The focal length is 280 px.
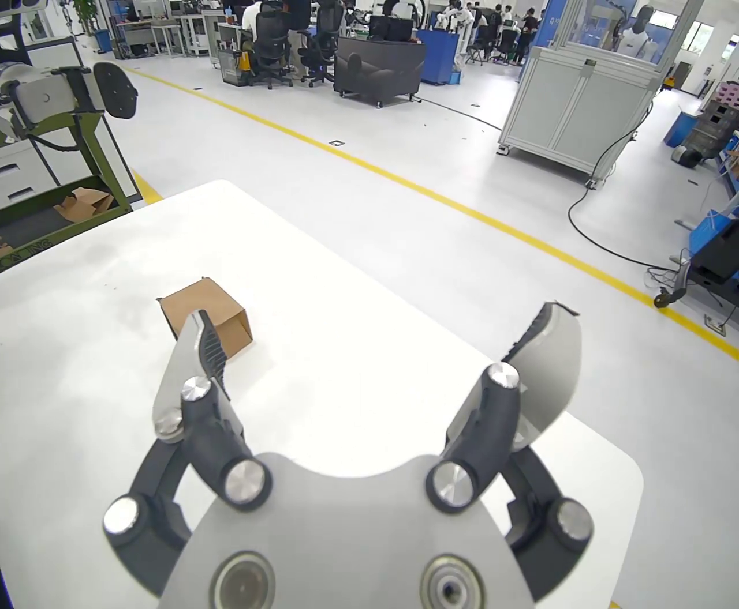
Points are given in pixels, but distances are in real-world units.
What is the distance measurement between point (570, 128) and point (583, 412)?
6.832 feet

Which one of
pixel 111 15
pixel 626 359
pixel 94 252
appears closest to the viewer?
pixel 94 252

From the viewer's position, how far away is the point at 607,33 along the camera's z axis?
1.533 m

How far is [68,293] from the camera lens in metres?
0.450

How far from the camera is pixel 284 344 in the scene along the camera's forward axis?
0.420 meters

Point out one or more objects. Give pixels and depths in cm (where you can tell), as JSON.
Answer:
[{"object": "green cart", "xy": [94, 145], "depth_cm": 68.8}, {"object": "carton", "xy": [216, 315]}]

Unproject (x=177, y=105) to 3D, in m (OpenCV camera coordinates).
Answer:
(-1.750, -1.813, 2.513)

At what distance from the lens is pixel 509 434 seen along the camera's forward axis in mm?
66

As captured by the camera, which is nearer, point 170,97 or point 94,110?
point 94,110

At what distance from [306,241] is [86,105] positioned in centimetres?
36.6

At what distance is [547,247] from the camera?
1.588m

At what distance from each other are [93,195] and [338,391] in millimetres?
1112

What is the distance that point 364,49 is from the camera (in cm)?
242.5

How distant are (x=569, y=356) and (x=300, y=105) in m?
3.306

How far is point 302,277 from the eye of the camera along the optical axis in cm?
51.0

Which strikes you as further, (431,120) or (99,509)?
(431,120)

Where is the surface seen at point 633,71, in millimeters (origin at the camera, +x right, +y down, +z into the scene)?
(1774, -1441, 1533)

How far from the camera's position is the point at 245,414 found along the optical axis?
35.1cm
